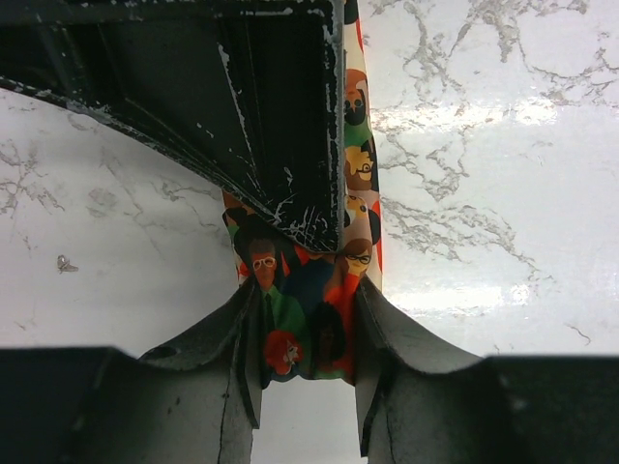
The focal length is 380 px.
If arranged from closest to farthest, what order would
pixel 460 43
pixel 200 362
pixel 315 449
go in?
pixel 200 362
pixel 460 43
pixel 315 449

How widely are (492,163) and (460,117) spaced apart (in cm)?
2.3

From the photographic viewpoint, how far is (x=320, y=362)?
0.390ft

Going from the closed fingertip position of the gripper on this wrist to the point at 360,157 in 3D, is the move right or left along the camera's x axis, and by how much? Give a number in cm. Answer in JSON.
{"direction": "right", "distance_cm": 2.0}

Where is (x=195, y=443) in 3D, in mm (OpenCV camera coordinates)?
(-20, 35, 62)

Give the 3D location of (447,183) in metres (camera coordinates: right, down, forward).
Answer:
(0.054, -0.021, 0.156)

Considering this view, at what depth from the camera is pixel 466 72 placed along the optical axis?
0.151 meters

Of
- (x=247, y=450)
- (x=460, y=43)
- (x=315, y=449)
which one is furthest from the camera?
(x=315, y=449)

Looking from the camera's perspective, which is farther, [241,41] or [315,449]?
[315,449]

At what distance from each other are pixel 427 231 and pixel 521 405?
12.9 cm

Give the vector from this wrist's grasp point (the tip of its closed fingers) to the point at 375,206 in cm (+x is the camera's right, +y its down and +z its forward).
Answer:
(2.6, -3.0, 0.3)

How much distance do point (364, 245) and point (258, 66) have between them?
72mm

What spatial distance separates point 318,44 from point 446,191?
101 mm

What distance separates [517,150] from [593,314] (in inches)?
3.08

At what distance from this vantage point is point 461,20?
0.148 meters

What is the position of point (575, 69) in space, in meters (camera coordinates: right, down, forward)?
(0.104, -0.066, 0.150)

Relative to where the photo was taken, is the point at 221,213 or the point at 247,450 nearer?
the point at 247,450

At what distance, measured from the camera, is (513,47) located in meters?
0.149

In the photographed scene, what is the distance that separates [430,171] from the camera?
6.12 inches

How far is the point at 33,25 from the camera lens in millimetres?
74

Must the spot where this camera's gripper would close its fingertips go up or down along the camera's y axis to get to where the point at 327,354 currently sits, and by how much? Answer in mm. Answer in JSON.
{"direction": "down", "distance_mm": 19}

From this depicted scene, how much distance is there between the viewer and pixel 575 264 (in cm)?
15.9

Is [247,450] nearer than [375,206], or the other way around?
[247,450]

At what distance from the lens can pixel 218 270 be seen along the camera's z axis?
0.162 metres

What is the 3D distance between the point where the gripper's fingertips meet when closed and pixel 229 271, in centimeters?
3.7

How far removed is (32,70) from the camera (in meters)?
0.084

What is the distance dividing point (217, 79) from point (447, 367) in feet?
0.248
